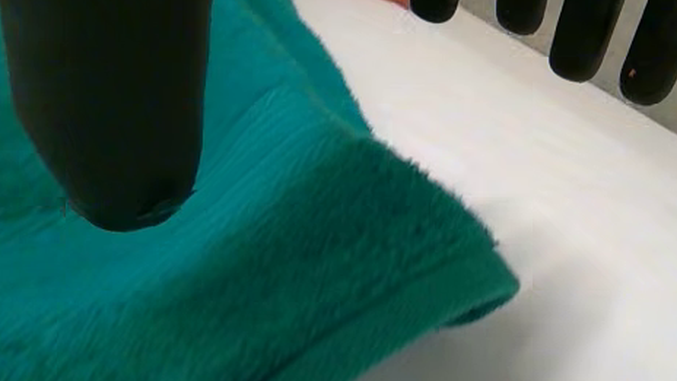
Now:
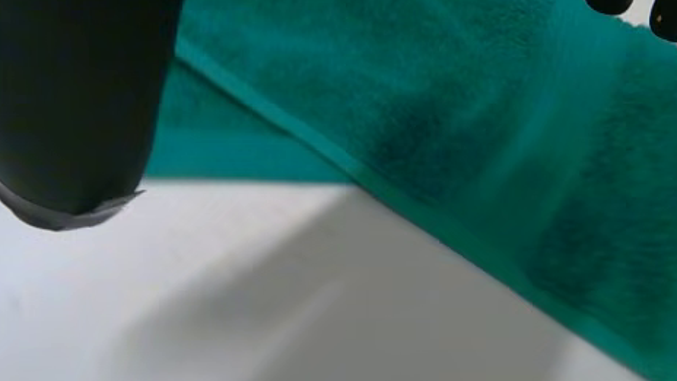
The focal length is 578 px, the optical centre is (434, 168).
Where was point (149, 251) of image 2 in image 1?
out of view
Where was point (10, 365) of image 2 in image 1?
out of view
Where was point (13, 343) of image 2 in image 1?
out of view
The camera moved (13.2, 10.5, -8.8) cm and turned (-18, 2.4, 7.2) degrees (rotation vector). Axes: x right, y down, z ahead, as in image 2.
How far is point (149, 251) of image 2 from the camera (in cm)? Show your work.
In image 1: out of view, so can't triangulate
Depth by eye ≈ 16.2 cm
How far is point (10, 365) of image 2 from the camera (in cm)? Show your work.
In image 1: out of view, so can't triangulate
Depth by eye ≈ 13.4 cm
